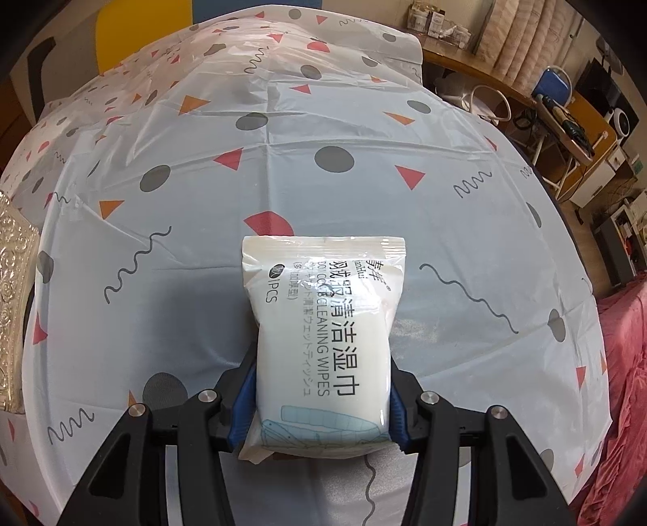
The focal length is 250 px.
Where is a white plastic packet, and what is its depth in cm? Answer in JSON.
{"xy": [324, 298], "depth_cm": 9.9}
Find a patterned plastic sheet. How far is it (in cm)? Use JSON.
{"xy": [270, 119], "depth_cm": 19.6}
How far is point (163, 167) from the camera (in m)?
0.170
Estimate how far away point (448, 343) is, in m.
0.129
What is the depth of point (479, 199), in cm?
17.8
